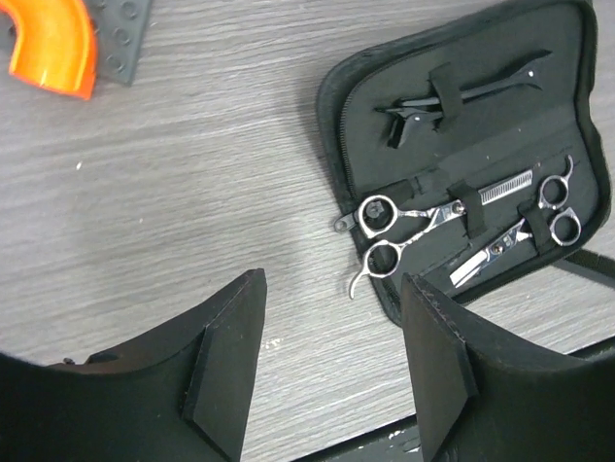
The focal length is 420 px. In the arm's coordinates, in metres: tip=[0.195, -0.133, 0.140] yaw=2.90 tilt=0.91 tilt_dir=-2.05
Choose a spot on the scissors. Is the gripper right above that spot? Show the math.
Scissors: pixel (515, 235)
Where the gripper would land: (276, 258)
Offset right in the image ≈ 0.176 m
Offset up in the image ≈ 0.013 m
Image right, in the arm's axes = (cos(yaw), sin(yaw)) = (cos(2.90), sin(2.90)) = (-0.971, 0.239)
Image up, in the arm's axes = (-sin(yaw), cos(yaw)) = (-0.239, -0.971)
Move = offset right × image right + offset up × image up = 0.176 × (-0.971, 0.239) + 0.013 × (-0.239, -0.971) = (-0.174, 0.029) m
Target = tip + move = (0.195, -0.133) + (-0.174, 0.029) = (0.021, -0.104) m
Length of the move = √((-0.174)² + 0.029²) = 0.176 m
Lined up (within 0.02 m)? 0.176 ≥ 0.02, so no
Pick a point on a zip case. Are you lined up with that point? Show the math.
Zip case: pixel (463, 143)
Where the gripper would land: (276, 258)
Offset right in the image ≈ 0.134 m
Offset up in the image ≈ 0.080 m
Image right, in the arm's axes = (cos(yaw), sin(yaw)) = (cos(2.90), sin(2.90)) = (-0.971, 0.239)
Image up, in the arm's axes = (-sin(yaw), cos(yaw)) = (-0.239, -0.971)
Move = offset right × image right + offset up × image up = 0.134 × (-0.971, 0.239) + 0.080 × (-0.239, -0.971) = (-0.149, -0.046) m
Target = tip + move = (0.195, -0.133) + (-0.149, -0.046) = (0.046, -0.179) m
Length of the move = √((-0.149)² + (-0.046)²) = 0.156 m
Lined up (within 0.02 m)? 0.156 ≥ 0.02, so no
